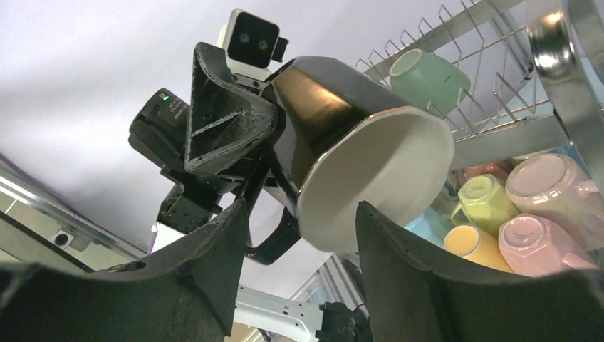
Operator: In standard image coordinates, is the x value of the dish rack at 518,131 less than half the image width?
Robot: no
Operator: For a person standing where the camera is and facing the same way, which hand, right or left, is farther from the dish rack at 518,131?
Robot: left
